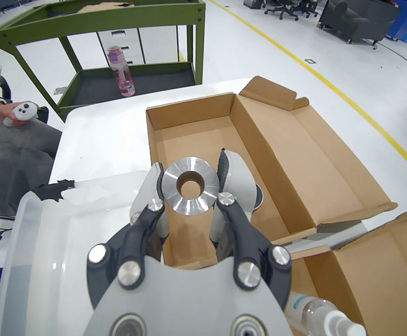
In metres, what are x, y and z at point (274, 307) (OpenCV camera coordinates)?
(0.023, 0.046, 0.051)

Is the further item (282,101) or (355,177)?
(282,101)

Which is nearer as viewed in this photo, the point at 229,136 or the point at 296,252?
the point at 296,252

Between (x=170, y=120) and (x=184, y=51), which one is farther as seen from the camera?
(x=184, y=51)

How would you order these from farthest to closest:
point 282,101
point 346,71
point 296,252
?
point 346,71 → point 282,101 → point 296,252

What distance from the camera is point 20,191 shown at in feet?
1.148

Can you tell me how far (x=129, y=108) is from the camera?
450mm

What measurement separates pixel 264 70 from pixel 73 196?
82.44 inches

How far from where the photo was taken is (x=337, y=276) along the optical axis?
19.8 centimetres

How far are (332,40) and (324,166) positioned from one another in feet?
11.411

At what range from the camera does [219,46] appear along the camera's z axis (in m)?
2.065

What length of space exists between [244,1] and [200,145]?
499.2cm

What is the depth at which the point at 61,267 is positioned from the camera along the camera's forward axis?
0.247m

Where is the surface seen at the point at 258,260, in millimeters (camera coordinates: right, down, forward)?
(22, 37, 64)

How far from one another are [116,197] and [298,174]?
317 mm

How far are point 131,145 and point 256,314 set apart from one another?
15.80 inches

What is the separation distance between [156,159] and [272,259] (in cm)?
29.1

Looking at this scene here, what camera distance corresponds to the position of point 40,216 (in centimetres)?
23.0

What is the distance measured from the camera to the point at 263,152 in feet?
1.029

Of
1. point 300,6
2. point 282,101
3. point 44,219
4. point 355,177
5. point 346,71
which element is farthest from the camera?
point 300,6

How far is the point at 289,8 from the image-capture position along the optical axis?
10.049 ft

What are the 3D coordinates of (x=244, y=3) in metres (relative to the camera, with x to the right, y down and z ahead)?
(0.955, -3.829, 3.396)

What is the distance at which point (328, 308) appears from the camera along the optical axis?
143 mm
